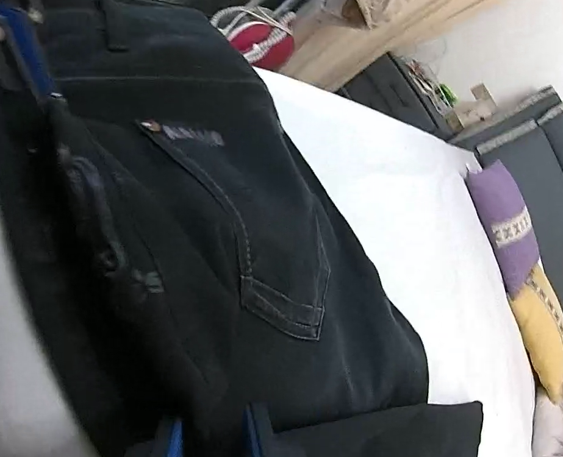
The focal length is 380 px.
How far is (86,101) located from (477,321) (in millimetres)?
697

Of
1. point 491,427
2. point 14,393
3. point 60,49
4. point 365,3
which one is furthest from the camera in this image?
point 365,3

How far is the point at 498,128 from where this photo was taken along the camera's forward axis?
1838 millimetres

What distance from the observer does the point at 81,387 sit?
122 millimetres

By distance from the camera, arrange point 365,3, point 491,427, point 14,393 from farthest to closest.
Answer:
1. point 365,3
2. point 491,427
3. point 14,393

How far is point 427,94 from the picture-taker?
6.246ft

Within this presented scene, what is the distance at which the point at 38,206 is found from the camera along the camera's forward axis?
14.3 cm

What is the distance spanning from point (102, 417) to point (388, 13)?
144.6 centimetres

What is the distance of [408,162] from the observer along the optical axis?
65.6 centimetres

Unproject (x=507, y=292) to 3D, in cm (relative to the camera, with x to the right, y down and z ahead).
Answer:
(81.1, 17.4, 116.1)

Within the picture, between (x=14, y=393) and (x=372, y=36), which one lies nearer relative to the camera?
(x=14, y=393)

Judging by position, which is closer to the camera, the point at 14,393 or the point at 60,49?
the point at 14,393

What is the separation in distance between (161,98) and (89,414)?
0.576 ft

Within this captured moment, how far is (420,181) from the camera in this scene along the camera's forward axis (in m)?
0.668

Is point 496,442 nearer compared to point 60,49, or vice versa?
point 60,49

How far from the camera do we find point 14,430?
9.6 centimetres

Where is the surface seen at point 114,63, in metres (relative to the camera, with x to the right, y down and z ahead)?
(-0.093, -0.105, 0.199)

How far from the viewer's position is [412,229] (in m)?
0.517

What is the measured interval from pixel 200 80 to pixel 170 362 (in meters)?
0.191

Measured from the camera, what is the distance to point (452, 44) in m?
1.937

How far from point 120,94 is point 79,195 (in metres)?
0.087

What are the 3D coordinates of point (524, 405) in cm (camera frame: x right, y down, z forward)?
(76.1, 45.9, 87.2)

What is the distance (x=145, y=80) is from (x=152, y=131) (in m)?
0.045
